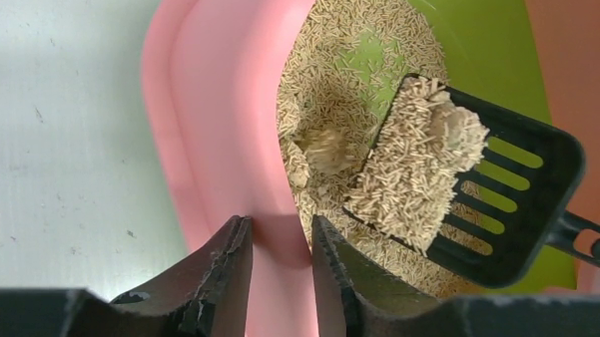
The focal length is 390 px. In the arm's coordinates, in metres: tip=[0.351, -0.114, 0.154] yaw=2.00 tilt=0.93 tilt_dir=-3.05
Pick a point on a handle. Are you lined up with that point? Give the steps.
Handle: at (570, 225)
Spot straight below the gripper: (281, 222)
Gap right in the image ≈ 0.180 m
Gap up in the image ≈ -0.011 m
Image right, in the arm's axes = (cos(yaw), sin(yaw)) = (cos(2.00), sin(2.00)) = (-0.416, 0.909)
Image up, in the arm's axes = (-sin(yaw), cos(yaw)) = (-0.909, -0.416)
Move = gap right × image right + gap up × image up = 0.180 × (-0.416, 0.909) + (-0.011) × (-0.909, -0.416) = (-0.065, 0.168) m
New position = tip + move = (0.351, -0.114) + (-0.065, 0.168) = (0.286, 0.054) m
Distance to move = √((-0.065)² + 0.168²) = 0.180 m
Lined up (within 0.02 m)? 0.180 ≥ 0.02, so no
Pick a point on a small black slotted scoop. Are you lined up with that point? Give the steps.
Small black slotted scoop: at (538, 221)
Spot straight below the gripper: (281, 222)
Gap right in the image ≈ 0.167 m
Gap up in the image ≈ -0.009 m
Image right, in the arm's axes = (cos(yaw), sin(yaw)) = (cos(2.00), sin(2.00)) = (-0.416, 0.909)
Image up, in the arm's axes = (-sin(yaw), cos(yaw)) = (-0.909, -0.416)
Move = gap right × image right + gap up × image up = 0.167 × (-0.416, 0.909) + (-0.009) × (-0.909, -0.416) = (-0.061, 0.156) m
New position = tip + move = (0.351, -0.114) + (-0.061, 0.156) = (0.290, 0.042) m
Distance to move = √((-0.061)² + 0.156²) = 0.168 m
Lined up (within 0.02 m)? 0.168 ≥ 0.02, so no
